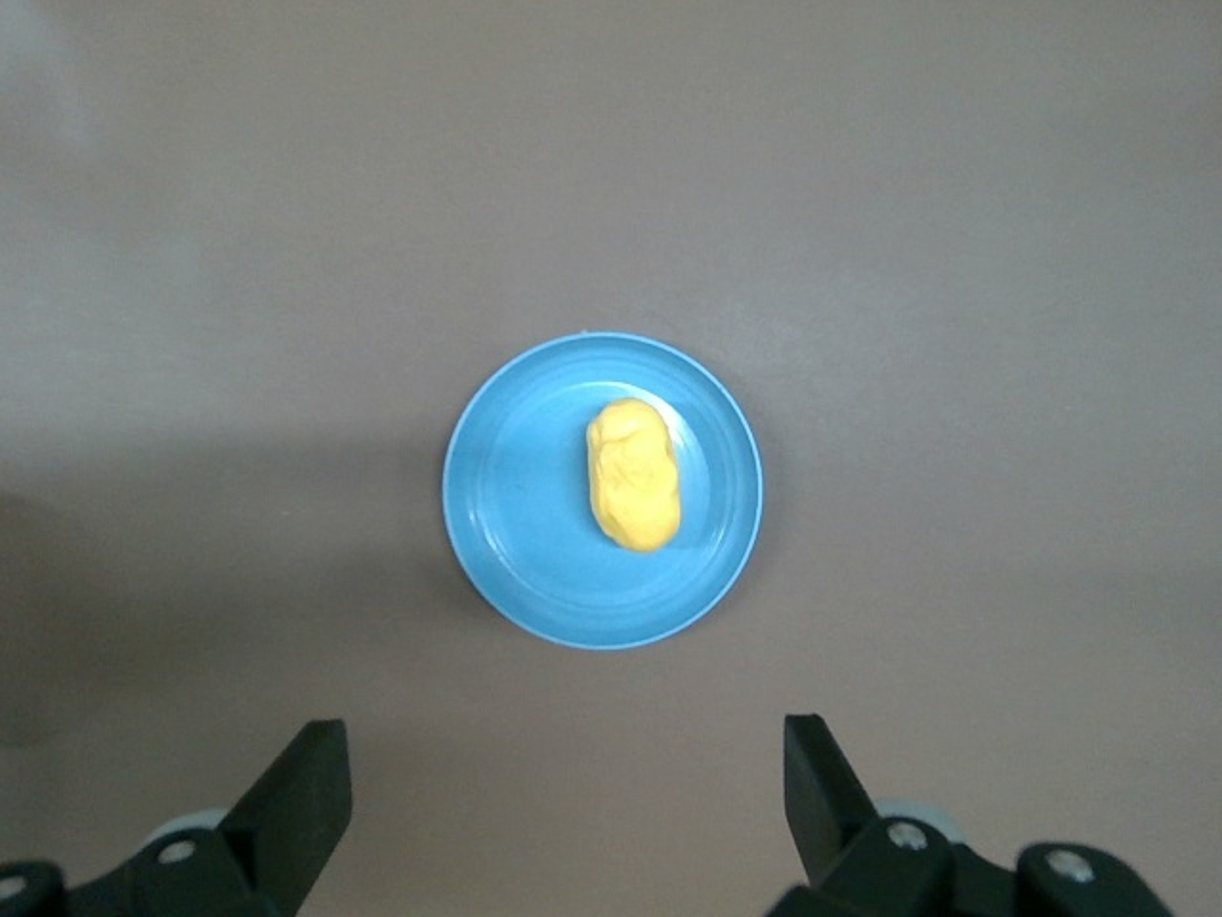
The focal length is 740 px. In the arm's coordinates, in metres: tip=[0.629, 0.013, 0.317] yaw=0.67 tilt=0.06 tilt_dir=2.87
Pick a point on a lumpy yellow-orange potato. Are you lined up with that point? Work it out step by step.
Lumpy yellow-orange potato: at (634, 469)
Going straight down, the gripper lands at: (609, 532)
Error right in the picture ≈ 0.015 m
Error up in the picture ≈ 0.038 m
Picture right, in the arm's axes = (cos(yaw), sin(yaw)) = (cos(0.67), sin(0.67)) = (0.784, 0.621)
Picture up, in the arm's axes = (-sin(yaw), cos(yaw)) = (-0.621, 0.784)
Move = error right × picture right + error up × picture up = 0.015 × (0.784, 0.621) + 0.038 × (-0.621, 0.784) = (-0.012, 0.039) m
New position = tip + move = (0.629, 0.013) + (-0.012, 0.039) = (0.617, 0.052) m
Distance to move = √((-0.012)² + 0.039²) = 0.041 m
Lined up (within 0.02 m)? 0.041 ≥ 0.02, so no
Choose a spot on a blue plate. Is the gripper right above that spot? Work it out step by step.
Blue plate: at (531, 549)
Going straight down, the gripper lands at: (609, 532)
Error right in the picture ≈ -0.051 m
Error up in the picture ≈ -0.016 m
Picture right, in the arm's axes = (cos(yaw), sin(yaw)) = (cos(0.67), sin(0.67)) = (0.784, 0.621)
Picture up, in the arm's axes = (-sin(yaw), cos(yaw)) = (-0.621, 0.784)
Move = error right × picture right + error up × picture up = -0.051 × (0.784, 0.621) + (-0.016) × (-0.621, 0.784) = (-0.030, -0.044) m
New position = tip + move = (0.629, 0.013) + (-0.030, -0.044) = (0.599, -0.031) m
Distance to move = √((-0.030)² + (-0.044)²) = 0.053 m
Lined up (within 0.02 m)? 0.053 ≥ 0.02, so no
